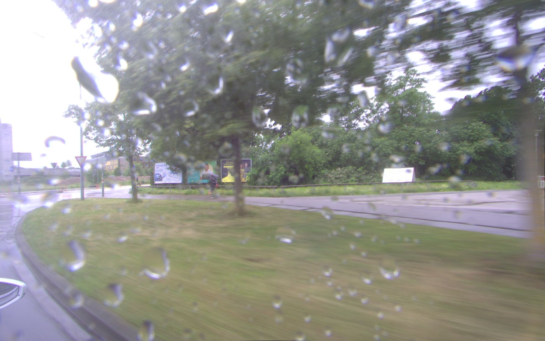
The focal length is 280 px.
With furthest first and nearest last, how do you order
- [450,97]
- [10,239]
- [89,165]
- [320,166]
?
[89,165], [320,166], [10,239], [450,97]

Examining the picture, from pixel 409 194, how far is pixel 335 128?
18.1 metres

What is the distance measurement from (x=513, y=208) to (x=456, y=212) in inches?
124

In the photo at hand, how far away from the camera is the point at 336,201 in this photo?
50.7 ft

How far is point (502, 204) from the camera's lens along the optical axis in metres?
13.6

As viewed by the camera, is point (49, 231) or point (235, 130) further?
point (49, 231)

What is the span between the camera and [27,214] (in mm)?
11614

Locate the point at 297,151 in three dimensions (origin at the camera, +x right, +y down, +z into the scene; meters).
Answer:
(2.59, -2.52, 29.71)

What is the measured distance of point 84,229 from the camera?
303 inches

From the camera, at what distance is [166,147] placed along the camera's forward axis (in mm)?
10372

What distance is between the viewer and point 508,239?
630 centimetres

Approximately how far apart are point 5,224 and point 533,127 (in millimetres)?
13925

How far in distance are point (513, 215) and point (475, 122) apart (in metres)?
7.05

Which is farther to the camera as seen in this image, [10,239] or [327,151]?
[327,151]

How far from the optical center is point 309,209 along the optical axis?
40.6 feet

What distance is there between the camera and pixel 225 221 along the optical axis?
9857 millimetres

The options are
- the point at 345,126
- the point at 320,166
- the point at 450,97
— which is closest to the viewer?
the point at 450,97

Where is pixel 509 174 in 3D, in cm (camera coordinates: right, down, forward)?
(3338, -23, 3925)

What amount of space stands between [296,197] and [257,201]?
11.5 ft

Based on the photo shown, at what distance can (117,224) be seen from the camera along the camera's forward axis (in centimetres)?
856

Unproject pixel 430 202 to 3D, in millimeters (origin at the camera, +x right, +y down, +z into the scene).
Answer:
(8116, 1334, 14320)

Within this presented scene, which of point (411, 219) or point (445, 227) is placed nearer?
point (445, 227)

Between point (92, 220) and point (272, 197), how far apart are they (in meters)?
11.1
